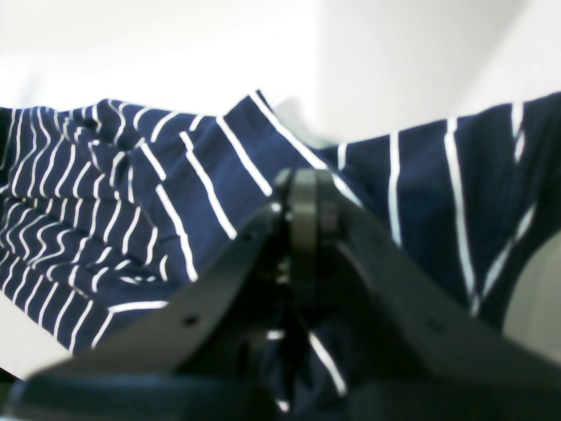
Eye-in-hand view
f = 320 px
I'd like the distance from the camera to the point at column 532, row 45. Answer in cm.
The range from the camera to the point at column 532, row 45 is 14.2cm.
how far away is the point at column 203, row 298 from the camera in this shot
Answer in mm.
The point at column 203, row 298 sits 66mm from the camera.
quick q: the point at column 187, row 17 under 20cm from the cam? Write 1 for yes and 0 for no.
0
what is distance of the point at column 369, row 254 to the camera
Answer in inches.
The camera sees the point at column 369, row 254 at a depth of 3.0in.
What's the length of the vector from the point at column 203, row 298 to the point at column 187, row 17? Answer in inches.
Going straight from the point at column 203, row 298 to the point at column 187, row 17 covers 11.2in.
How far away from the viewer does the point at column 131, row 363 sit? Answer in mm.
Looking through the camera, the point at column 131, row 363 is about 51mm away.
